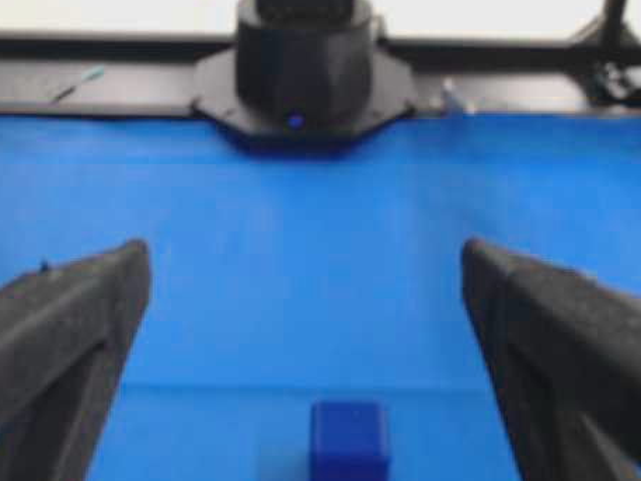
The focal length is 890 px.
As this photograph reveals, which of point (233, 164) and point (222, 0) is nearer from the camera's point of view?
point (233, 164)

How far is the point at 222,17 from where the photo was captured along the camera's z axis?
2479 millimetres

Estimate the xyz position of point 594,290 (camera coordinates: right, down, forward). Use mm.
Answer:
(38, 7, 126)

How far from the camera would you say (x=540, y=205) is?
69.4 cm

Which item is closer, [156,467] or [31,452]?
[31,452]

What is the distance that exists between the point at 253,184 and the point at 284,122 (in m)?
0.069

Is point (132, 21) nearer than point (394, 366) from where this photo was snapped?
No

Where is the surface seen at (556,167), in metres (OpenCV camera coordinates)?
(0.194, -0.060, 0.740)

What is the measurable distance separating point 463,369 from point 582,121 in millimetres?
314

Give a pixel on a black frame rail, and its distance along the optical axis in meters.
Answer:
(25, 77), 0.854 meters

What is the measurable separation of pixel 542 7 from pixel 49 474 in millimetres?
2546

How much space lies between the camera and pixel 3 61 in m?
0.885

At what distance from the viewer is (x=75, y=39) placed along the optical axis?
2.955ft

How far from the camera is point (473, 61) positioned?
911 millimetres

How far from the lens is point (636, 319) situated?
0.370ft

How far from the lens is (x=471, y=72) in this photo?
0.891m

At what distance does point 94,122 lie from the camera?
2.516 ft

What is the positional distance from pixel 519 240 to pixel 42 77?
486mm
